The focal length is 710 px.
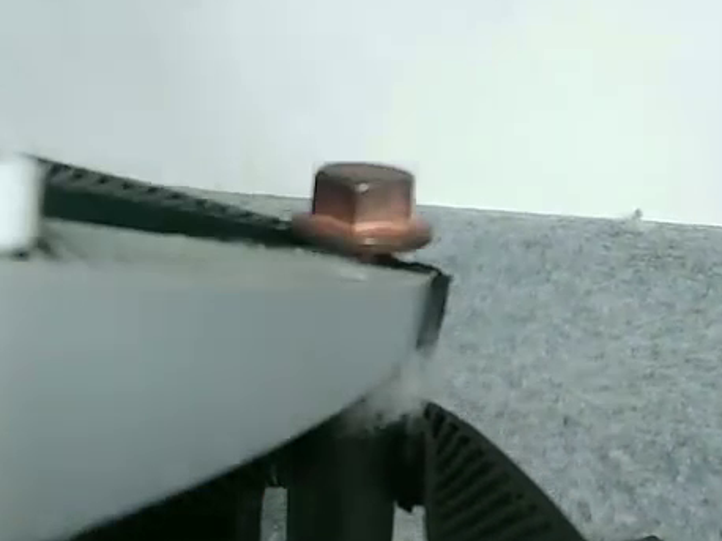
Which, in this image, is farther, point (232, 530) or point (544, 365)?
point (544, 365)

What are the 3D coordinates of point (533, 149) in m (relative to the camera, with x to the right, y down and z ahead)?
(0.112, -0.079, 0.456)

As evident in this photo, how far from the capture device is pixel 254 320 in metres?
0.07

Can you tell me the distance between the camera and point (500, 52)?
0.43m

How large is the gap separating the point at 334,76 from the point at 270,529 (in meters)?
0.32

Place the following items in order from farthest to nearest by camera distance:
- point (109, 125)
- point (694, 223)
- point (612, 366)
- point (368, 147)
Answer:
point (109, 125), point (368, 147), point (694, 223), point (612, 366)

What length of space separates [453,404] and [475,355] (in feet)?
0.13

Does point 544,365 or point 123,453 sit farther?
point 544,365

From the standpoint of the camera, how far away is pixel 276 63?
1.646 feet

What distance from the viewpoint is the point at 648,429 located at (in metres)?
0.29

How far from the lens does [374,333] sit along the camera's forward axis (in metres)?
0.09

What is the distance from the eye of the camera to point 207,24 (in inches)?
20.04

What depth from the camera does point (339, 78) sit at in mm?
487

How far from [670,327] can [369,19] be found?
0.869ft

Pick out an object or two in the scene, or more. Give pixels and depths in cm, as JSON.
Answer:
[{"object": "black sleeve", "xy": [336, 507], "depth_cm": 11.6}, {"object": "bolt", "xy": [366, 207], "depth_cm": 10.6}]

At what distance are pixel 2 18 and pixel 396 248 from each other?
591 millimetres

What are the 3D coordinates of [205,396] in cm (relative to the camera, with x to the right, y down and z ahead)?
(-1.5, 1.2, 7.0)

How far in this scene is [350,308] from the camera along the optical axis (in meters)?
0.09
